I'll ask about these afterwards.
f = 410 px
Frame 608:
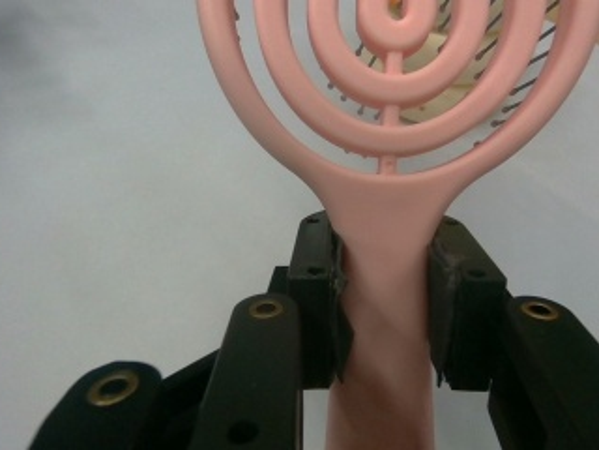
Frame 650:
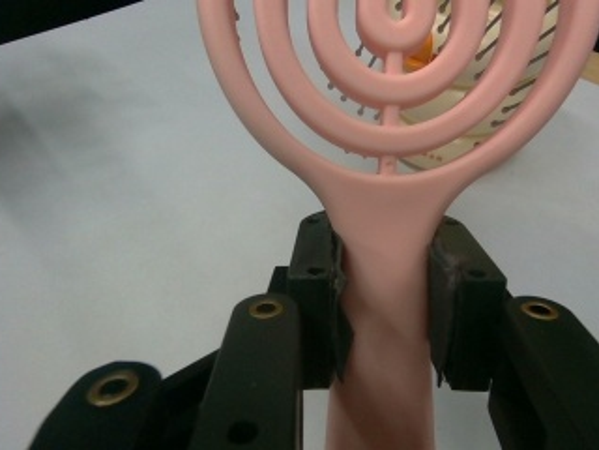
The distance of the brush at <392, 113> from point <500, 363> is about 5.0 cm.
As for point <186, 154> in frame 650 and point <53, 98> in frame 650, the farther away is point <53, 98> in frame 650.
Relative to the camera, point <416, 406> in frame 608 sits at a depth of 8.6 cm.
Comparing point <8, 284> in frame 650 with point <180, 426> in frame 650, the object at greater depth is point <8, 284> in frame 650.
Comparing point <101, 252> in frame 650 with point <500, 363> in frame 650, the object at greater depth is point <101, 252> in frame 650.
